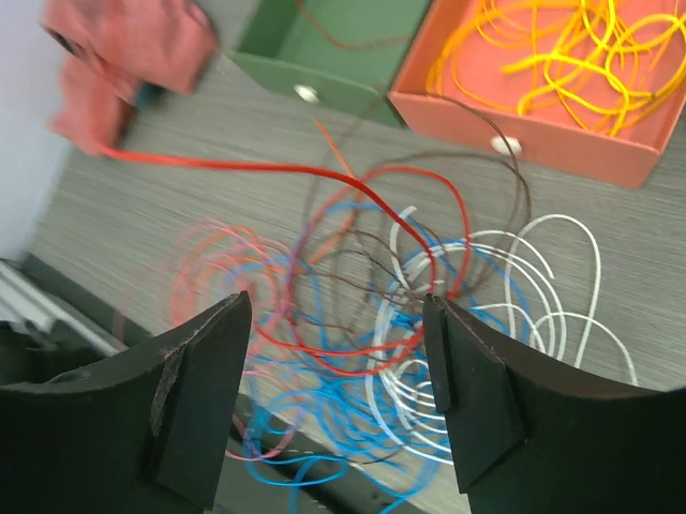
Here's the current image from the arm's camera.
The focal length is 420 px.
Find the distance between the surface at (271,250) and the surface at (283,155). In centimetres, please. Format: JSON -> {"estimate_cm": 10.1}
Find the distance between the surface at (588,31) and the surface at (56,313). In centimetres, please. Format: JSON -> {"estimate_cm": 65.6}
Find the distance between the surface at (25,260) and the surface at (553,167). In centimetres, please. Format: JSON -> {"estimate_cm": 70.5}
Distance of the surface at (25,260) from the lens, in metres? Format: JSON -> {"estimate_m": 0.617}
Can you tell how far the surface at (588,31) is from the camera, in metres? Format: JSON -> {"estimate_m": 0.316}
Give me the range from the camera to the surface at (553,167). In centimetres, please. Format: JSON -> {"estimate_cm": 31.8}
